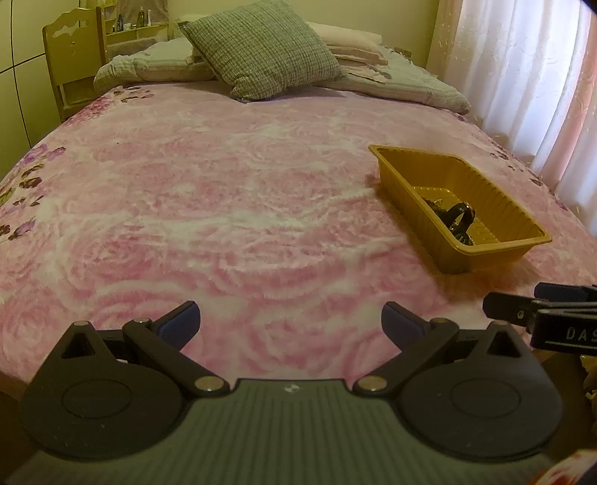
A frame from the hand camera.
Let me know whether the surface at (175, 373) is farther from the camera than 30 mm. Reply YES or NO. YES
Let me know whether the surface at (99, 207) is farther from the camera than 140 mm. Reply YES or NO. YES
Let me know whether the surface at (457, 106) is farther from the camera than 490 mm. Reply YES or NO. YES
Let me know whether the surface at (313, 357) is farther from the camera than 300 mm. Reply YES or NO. NO
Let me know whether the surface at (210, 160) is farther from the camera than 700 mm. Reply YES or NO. NO
